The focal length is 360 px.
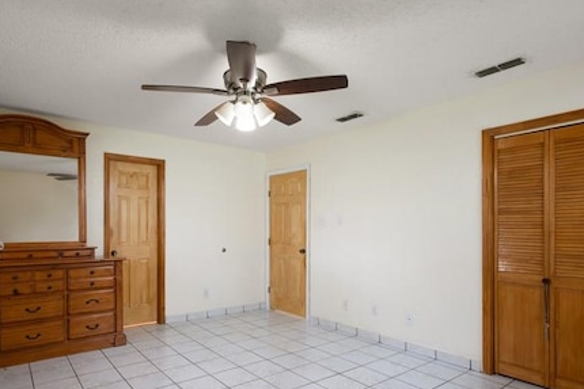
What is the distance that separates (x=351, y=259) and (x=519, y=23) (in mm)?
2733

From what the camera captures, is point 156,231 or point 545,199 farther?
point 156,231

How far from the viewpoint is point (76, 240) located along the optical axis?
3715mm

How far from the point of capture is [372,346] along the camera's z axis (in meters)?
3.85

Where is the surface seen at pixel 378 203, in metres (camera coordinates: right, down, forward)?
(0.92, 0.13, 4.12)

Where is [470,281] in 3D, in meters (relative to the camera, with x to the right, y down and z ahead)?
(1.57, 0.79, 3.36)

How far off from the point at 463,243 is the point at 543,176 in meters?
0.79

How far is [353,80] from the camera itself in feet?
10.1

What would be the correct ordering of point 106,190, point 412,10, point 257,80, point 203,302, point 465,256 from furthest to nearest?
point 203,302
point 106,190
point 465,256
point 257,80
point 412,10

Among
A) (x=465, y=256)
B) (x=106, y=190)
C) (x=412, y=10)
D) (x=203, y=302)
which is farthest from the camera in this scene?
(x=203, y=302)

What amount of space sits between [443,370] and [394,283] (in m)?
0.94

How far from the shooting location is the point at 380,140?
415 centimetres

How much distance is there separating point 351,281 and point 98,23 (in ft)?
11.5

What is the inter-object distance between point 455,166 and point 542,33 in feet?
4.16

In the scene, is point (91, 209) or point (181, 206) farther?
point (181, 206)

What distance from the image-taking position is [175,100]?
3380mm

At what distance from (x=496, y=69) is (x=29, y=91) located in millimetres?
3802

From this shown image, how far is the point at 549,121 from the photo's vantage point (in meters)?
3.05

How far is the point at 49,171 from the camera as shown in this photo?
11.9 feet

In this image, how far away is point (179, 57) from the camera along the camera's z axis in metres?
2.55

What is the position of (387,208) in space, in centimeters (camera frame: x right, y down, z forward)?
(100, 17, 402)

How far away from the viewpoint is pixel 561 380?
2.84 meters

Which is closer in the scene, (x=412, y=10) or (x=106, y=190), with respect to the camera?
(x=412, y=10)
